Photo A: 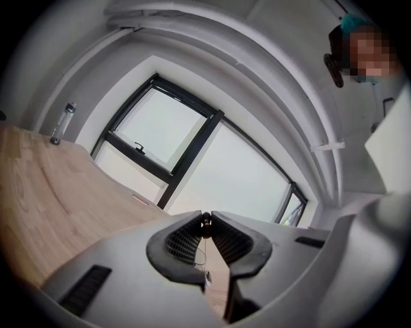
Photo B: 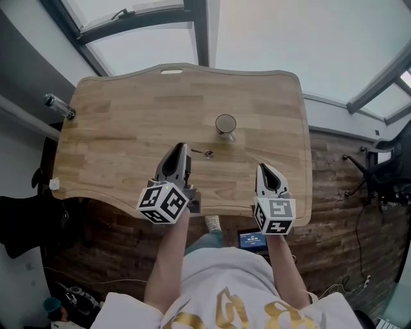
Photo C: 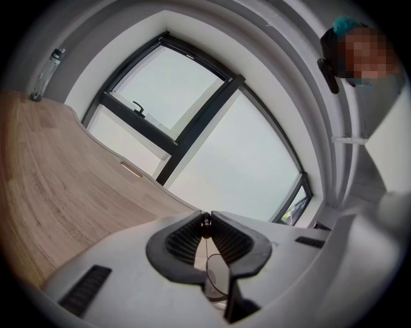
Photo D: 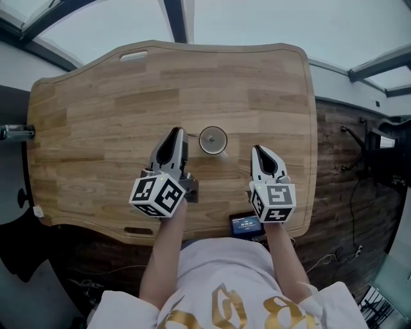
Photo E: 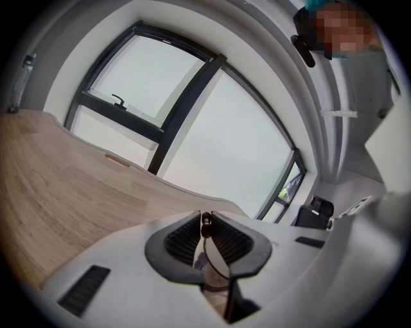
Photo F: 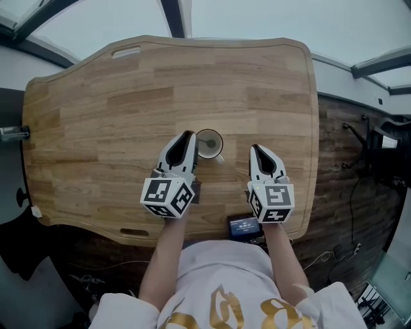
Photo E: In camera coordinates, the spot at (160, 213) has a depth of 21.8 centimeters.
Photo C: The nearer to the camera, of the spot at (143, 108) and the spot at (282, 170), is the spot at (143, 108).
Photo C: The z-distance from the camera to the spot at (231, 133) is 86.1 centimeters.
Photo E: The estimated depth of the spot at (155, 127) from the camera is 62.8 centimeters.
